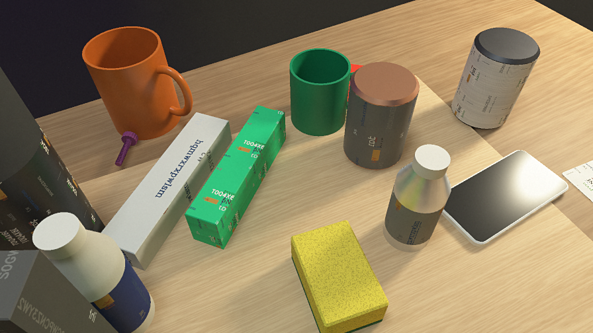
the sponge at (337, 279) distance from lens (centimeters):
37.5
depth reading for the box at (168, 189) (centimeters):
44.9
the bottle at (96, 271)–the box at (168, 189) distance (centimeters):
15.5
